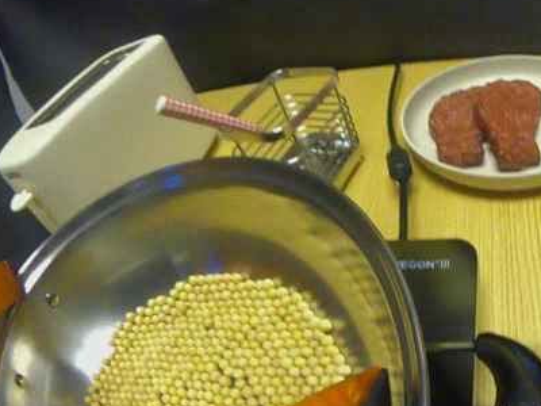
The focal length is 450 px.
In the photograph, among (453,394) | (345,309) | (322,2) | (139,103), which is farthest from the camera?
(322,2)

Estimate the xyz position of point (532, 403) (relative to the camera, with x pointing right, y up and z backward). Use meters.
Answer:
(0.074, -0.074, -0.105)

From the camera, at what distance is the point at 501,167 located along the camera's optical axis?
307mm

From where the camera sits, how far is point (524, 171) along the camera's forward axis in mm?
300

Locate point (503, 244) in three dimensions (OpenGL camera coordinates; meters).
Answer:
(0.162, -0.035, -0.271)

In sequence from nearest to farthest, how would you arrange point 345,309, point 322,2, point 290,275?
1. point 345,309
2. point 290,275
3. point 322,2

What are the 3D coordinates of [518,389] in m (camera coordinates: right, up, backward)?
(0.073, -0.071, -0.112)

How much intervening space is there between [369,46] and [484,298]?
393 mm

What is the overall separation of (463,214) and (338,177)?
0.372ft

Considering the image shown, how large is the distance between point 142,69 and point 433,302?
346mm

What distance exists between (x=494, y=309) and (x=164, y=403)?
0.214 metres

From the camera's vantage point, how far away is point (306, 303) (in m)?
0.228

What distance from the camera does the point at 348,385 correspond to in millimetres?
135

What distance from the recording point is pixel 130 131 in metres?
0.391

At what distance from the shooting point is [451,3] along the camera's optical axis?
42.4 cm

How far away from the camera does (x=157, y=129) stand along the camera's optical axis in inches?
16.59

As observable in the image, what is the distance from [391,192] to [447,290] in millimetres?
166

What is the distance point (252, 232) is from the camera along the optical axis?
9.92 inches

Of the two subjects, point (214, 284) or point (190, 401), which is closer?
point (190, 401)

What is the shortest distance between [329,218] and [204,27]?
460 millimetres

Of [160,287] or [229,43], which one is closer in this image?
[160,287]

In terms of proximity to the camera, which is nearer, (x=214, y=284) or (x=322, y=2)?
(x=214, y=284)

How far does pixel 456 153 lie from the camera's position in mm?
328
